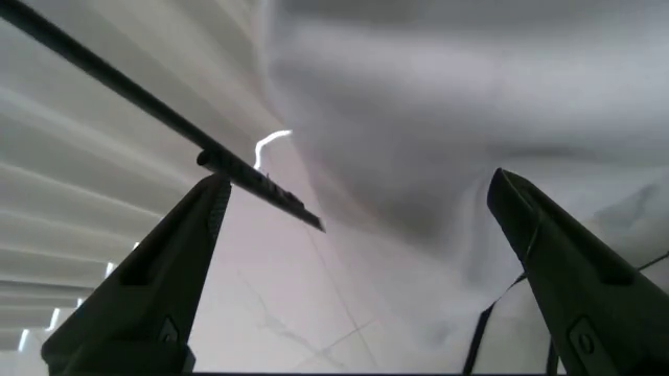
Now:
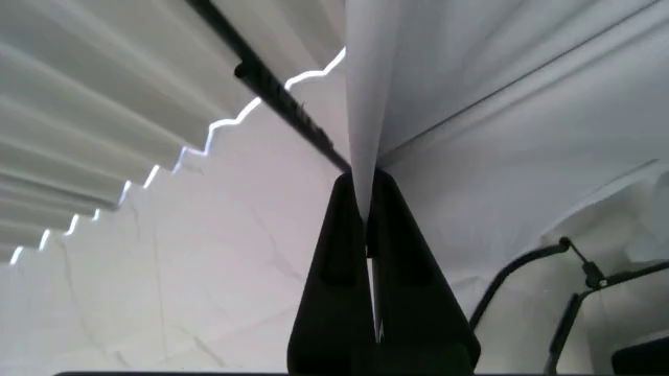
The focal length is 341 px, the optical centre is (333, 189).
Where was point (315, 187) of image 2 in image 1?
[298, 242]
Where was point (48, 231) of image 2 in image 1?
[27, 330]
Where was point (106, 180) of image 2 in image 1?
[87, 266]
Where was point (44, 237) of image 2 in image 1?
[23, 337]
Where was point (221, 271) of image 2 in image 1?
[214, 342]
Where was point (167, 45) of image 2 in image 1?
[137, 129]
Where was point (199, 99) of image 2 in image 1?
[174, 173]
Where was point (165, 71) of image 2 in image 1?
[138, 152]
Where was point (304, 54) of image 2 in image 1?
[269, 117]
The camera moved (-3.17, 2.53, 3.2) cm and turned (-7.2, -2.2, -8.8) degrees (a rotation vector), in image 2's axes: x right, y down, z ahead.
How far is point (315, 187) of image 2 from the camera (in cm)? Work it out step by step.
Match in image 1: (298, 242)
Lens distortion: small
Corrected for the turn = (298, 242) rotated by (7.2, 2.2, 8.8) degrees = (307, 194)
Disparity in x = 307 − 315 = -8 px, too small to triangulate
Depth ≈ 122.7 cm
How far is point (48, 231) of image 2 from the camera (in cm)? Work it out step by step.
Match in image 1: (27, 330)
Lens distortion: small
Corrected for the turn = (27, 330) rotated by (7.2, 2.2, 8.8) degrees = (46, 235)
Disparity in y = 235 − 231 = 4 px, too small to triangulate
Depth ≈ 163.3 cm
